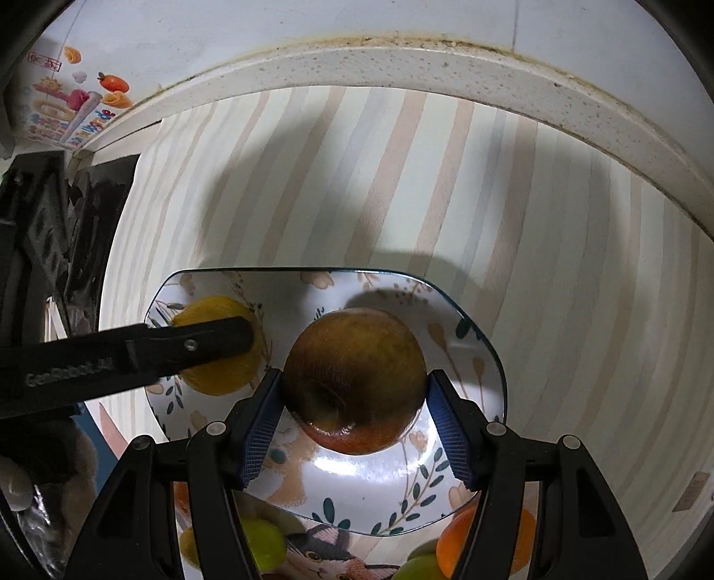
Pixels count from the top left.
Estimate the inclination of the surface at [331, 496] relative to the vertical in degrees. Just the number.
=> 54
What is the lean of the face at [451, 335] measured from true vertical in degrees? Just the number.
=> 49
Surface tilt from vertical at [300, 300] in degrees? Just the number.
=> 55
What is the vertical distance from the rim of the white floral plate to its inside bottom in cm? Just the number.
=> 2.2
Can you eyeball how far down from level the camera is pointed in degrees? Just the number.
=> 72
